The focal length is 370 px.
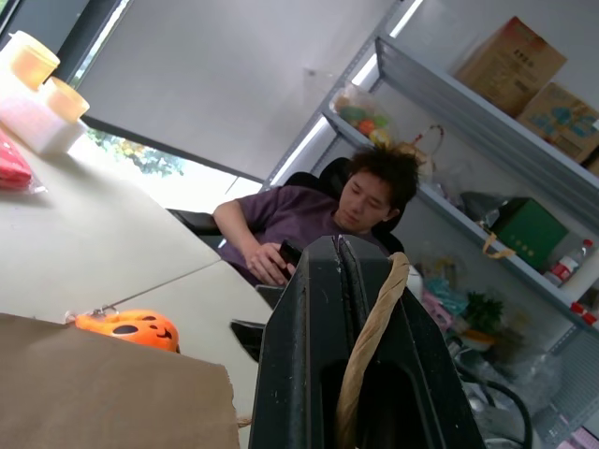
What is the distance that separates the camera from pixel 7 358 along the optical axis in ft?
0.65

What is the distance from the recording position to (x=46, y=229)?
41.1cm

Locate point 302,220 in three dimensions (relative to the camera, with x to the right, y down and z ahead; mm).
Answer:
(8, -14, 1160)

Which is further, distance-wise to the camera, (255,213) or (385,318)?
(255,213)

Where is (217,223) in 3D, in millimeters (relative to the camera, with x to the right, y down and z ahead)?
(-261, -5, 1162)

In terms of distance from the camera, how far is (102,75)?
920 millimetres

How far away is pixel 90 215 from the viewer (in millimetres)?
499

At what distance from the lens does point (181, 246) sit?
0.61m

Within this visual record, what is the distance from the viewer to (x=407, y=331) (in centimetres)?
6.2

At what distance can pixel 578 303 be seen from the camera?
4.581 feet

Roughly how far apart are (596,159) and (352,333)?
5.703ft

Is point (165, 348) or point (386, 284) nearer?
point (386, 284)

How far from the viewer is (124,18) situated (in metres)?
0.88

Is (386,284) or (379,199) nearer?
(386,284)

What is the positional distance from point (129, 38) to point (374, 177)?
0.75 metres

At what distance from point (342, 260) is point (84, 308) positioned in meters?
0.36

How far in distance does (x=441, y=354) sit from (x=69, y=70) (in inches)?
41.40
